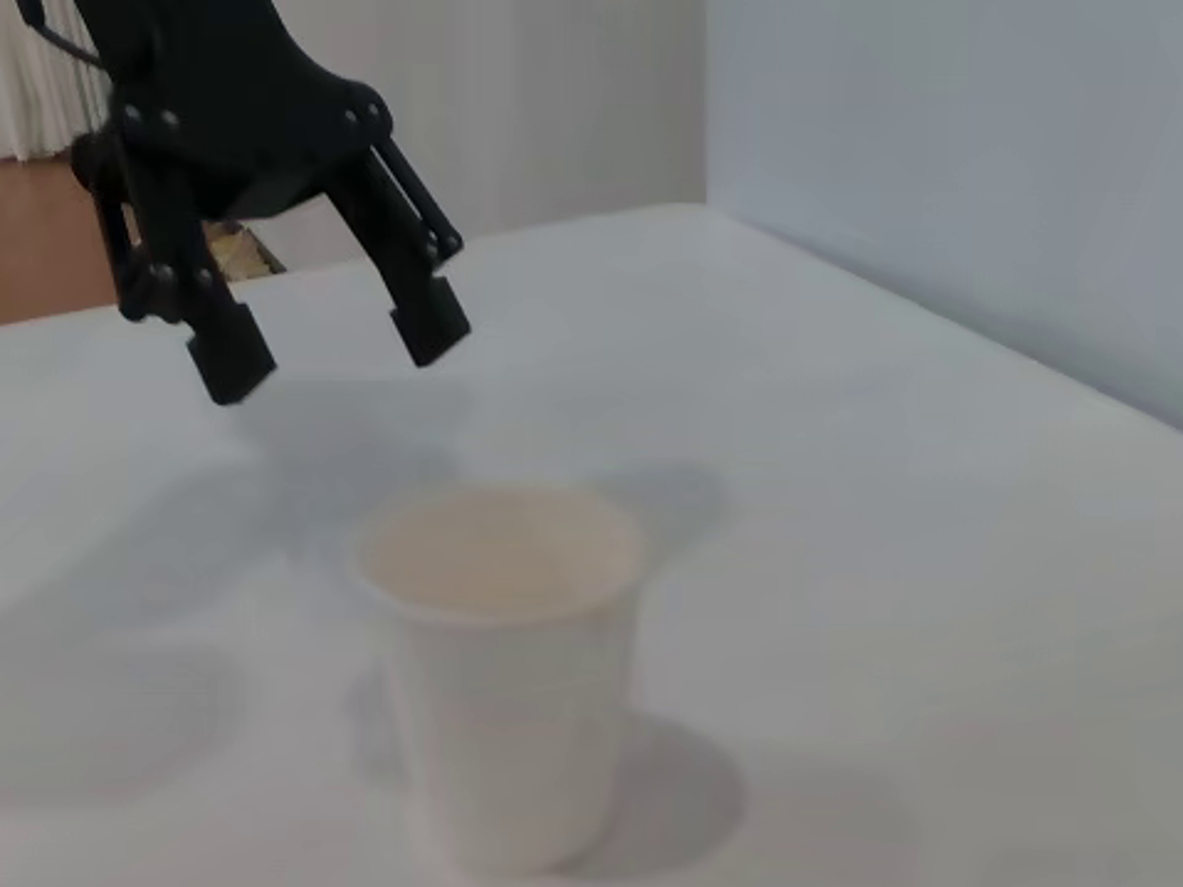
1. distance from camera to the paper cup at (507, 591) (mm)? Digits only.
397
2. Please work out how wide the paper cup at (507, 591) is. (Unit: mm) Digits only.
58
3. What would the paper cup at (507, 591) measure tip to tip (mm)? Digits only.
97
